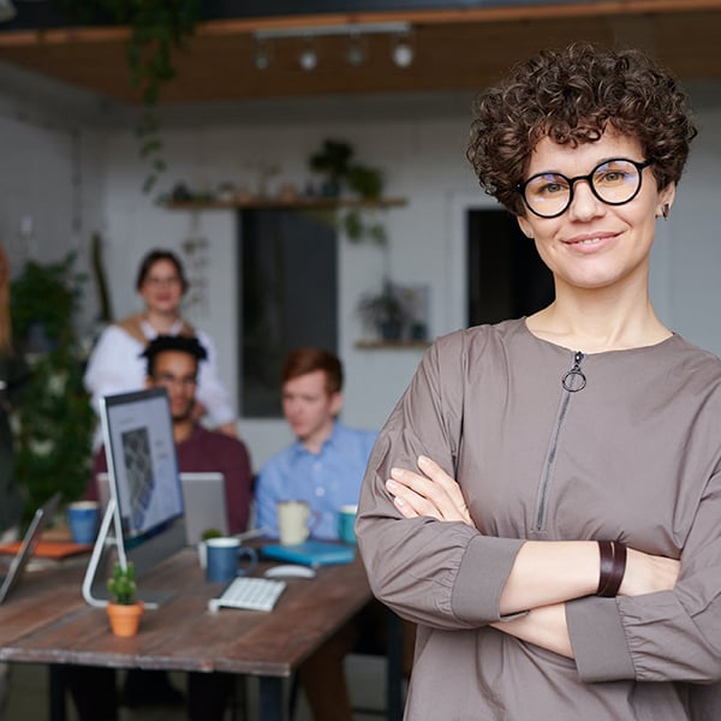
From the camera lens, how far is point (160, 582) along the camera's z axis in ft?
9.23

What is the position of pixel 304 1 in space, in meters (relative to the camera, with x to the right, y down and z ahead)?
(-0.26, -1.67, 5.12)

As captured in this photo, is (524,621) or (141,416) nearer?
(524,621)

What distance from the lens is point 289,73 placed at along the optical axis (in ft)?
21.2

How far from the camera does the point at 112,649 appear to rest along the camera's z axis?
2158mm

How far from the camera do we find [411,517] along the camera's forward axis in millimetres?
1389

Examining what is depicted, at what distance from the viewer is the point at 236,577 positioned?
9.29ft

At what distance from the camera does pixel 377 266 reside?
7.18 metres

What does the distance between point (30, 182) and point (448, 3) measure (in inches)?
122

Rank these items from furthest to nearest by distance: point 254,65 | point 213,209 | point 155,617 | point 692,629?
point 213,209 → point 254,65 → point 155,617 → point 692,629

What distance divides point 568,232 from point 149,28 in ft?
14.0

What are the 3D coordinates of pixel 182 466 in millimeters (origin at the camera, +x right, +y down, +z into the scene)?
(-596, 355, 3682)

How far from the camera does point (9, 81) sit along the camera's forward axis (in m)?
6.58

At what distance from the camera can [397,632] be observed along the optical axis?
9.77 feet

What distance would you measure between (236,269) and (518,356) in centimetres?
613

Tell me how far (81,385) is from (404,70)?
265 centimetres

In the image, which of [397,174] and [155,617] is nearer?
[155,617]

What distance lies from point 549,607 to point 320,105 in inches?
248

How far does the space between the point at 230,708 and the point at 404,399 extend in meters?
2.53

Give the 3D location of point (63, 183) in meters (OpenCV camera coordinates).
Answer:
(-1.95, -1.16, 7.21)

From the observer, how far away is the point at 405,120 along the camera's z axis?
714 centimetres

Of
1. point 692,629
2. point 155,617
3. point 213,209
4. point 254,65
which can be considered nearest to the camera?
point 692,629

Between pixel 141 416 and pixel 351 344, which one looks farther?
pixel 351 344
